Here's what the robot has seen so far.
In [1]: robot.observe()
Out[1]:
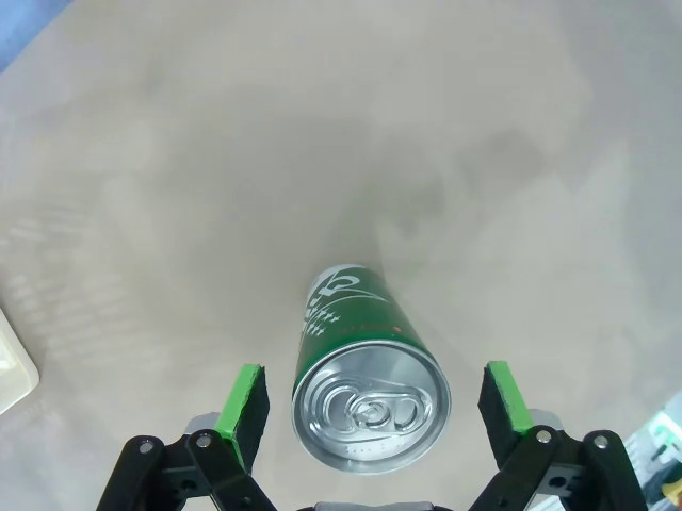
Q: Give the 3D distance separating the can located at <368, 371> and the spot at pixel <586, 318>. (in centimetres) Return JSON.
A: {"estimate_cm": 23.5}
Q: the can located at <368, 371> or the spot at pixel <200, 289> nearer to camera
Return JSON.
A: {"estimate": "can located at <368, 371>"}
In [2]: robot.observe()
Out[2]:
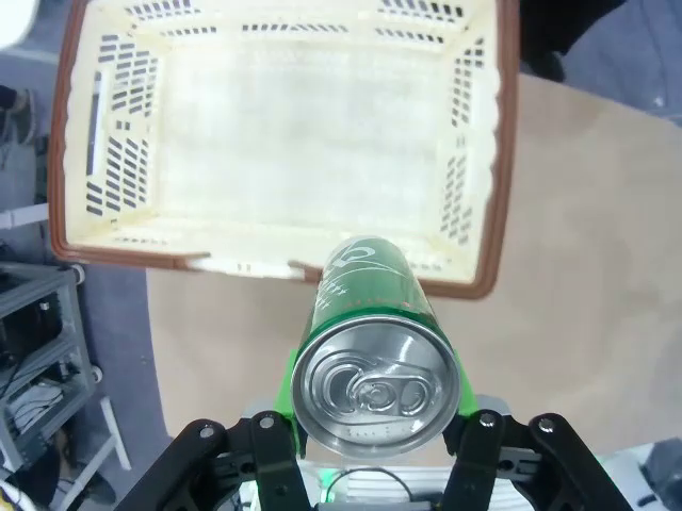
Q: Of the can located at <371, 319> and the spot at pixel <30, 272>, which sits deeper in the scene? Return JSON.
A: {"estimate": "spot at pixel <30, 272>"}
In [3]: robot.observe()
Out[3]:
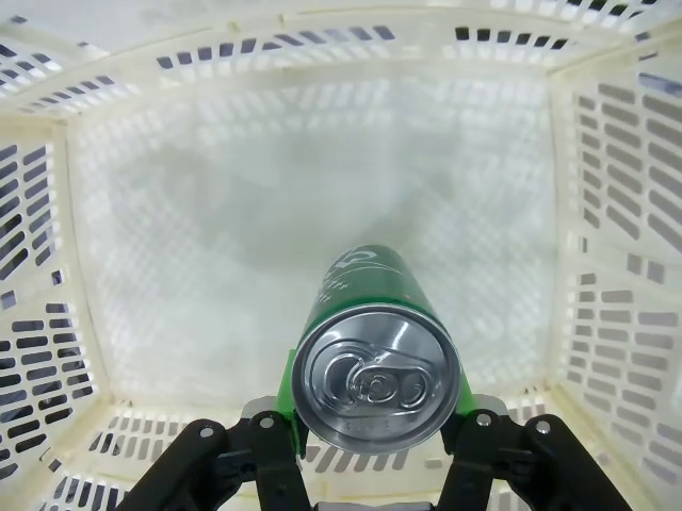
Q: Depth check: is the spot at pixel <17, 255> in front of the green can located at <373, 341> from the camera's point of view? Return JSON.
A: {"estimate": false}
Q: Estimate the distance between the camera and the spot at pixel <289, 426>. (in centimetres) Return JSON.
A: {"estimate_cm": 10.4}
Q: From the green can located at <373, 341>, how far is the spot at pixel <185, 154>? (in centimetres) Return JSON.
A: {"estimate_cm": 19.2}
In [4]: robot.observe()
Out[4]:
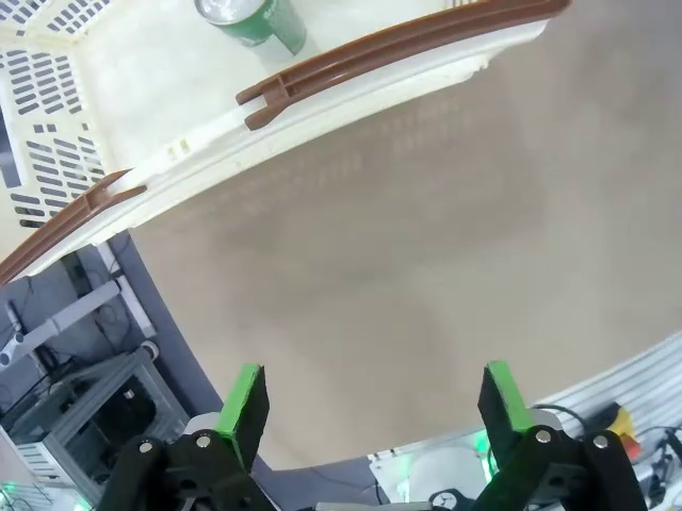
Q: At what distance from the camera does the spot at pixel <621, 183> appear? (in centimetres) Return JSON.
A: {"estimate_cm": 31.4}
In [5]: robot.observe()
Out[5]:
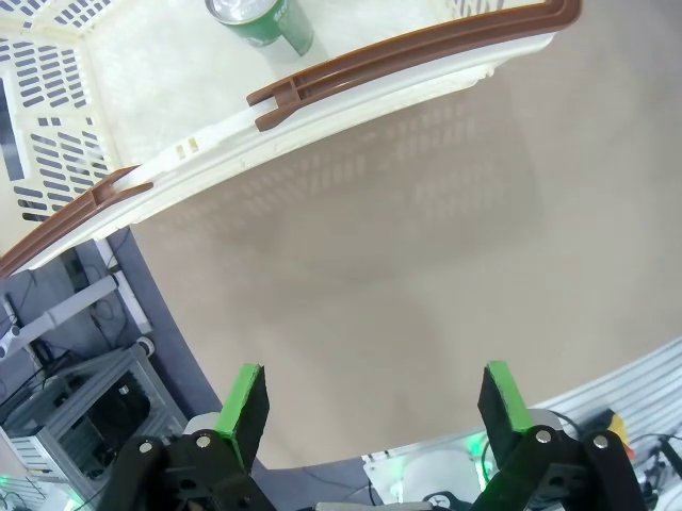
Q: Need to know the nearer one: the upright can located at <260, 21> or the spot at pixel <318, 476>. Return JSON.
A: {"estimate": "upright can located at <260, 21>"}
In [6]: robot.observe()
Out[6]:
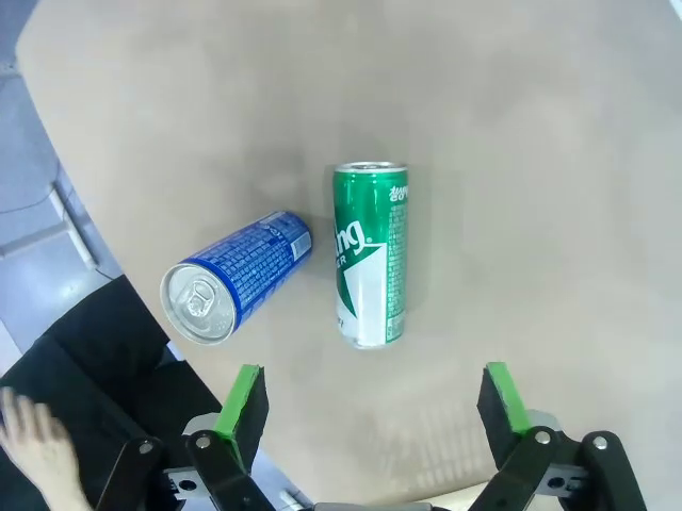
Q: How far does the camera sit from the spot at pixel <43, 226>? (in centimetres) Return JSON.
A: {"estimate_cm": 163.7}
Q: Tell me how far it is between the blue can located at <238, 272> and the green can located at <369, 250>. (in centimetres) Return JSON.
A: {"estimate_cm": 8.9}
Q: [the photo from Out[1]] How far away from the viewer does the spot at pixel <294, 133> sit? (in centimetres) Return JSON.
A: {"estimate_cm": 22.5}
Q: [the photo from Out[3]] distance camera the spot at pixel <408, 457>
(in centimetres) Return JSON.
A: {"estimate_cm": 21.0}
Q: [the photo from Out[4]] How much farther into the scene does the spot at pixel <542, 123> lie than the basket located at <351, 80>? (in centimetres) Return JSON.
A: {"estimate_cm": 16.8}
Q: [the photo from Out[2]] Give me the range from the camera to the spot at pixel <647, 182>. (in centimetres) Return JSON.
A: {"estimate_cm": 43.9}
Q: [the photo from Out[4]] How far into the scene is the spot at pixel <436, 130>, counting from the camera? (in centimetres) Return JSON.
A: {"estimate_cm": 32.6}
